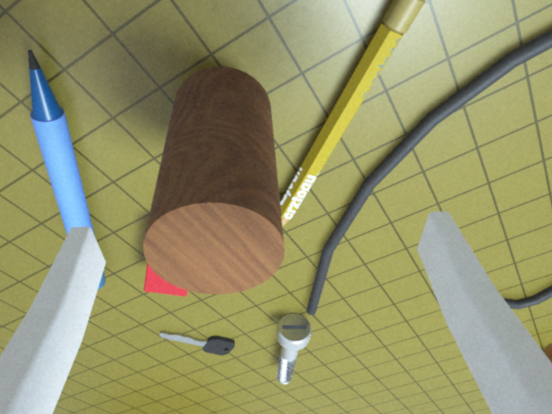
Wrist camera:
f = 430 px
How far are the pincers' tips from pixel (x=69, y=226)? Use a full sentence. Answer: Measured from the fingertips, pixel (x=69, y=226) is 13.4 cm away.
Give the lateral move that would center the gripper on the cylinder near (x=217, y=188). Use a full sentence. Answer: Centering the tool tip on the cylinder near (x=217, y=188) calls for a sideways translation of 1.1 cm to the left.
Current distance from fingertips to the key near (x=208, y=345)? Use a full sentence. Answer: Measured at the fingertips, my distance to the key near (x=208, y=345) is 22.1 cm.
What is the distance that the fingertips are from the pencil near (x=353, y=94)? Use a full sentence. Answer: Distance from the claw tips to the pencil near (x=353, y=94) is estimated at 8.5 cm.
Measured only along the gripper's pointing direction, how far away from the fingertips is the marker near (x=58, y=152)? Use a full sentence. Answer: The approach depth from the fingertips to the marker near (x=58, y=152) is about 7.2 cm.
Sideways move to line up with the marker near (x=58, y=152), please. Use a full sentence. Answer: Lining my fingers up with the marker near (x=58, y=152) takes a sideways move of 8.1 cm to the left.
